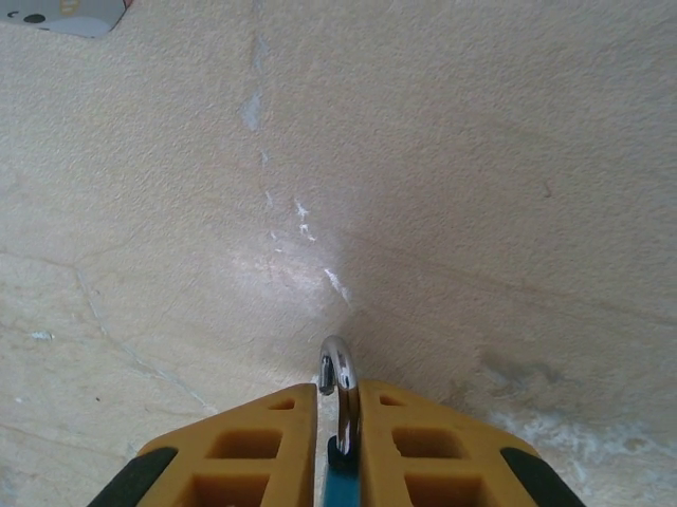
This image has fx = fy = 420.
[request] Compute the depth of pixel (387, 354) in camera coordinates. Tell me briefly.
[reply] Depth: 100 millimeters.
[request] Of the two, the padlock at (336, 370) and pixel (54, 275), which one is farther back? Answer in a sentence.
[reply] Pixel (54, 275) is farther.
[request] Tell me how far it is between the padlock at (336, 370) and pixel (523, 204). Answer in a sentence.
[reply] I get 51 millimeters.
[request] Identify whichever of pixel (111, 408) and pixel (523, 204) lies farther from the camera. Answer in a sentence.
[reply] Pixel (111, 408) is further away.
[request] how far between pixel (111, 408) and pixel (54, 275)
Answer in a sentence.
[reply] The distance is about 48 millimeters.
